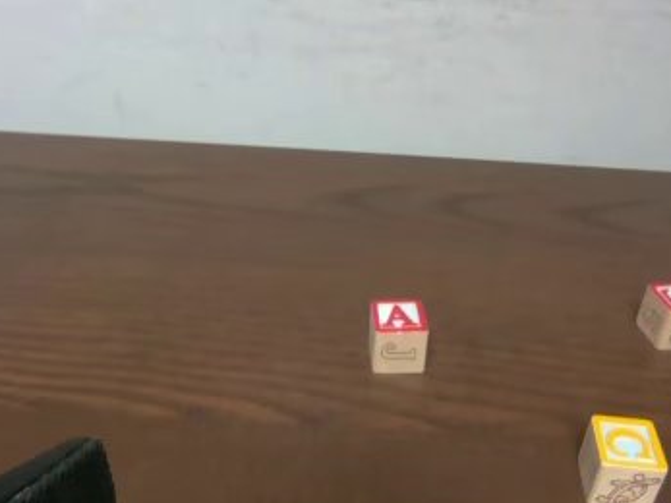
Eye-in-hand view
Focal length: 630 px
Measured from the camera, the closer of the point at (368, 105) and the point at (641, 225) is the point at (641, 225).
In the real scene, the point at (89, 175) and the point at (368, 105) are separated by 26.6 cm, point to point.
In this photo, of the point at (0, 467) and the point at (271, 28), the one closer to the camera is the point at (0, 467).
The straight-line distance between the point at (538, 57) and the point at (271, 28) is 25.7 cm.
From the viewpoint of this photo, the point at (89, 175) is 56.6 cm away.
